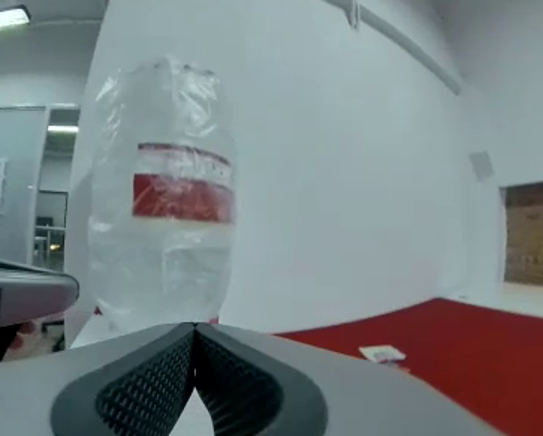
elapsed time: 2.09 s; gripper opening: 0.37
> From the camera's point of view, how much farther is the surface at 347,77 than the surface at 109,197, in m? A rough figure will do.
Just about 0.58 meters.
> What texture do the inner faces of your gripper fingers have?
They have a dark, fine grid-like textured surface.
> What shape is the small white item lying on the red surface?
It looks flat and roughly rectangular.
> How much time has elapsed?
2.09 s
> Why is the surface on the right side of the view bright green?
The surface on the right is actually red, not green.
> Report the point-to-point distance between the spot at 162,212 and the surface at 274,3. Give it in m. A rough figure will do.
That's roughly 0.93 meters.
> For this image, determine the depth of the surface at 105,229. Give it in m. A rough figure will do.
Roughly 0.24 meters.
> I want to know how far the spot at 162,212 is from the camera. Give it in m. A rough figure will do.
0.25 meters.
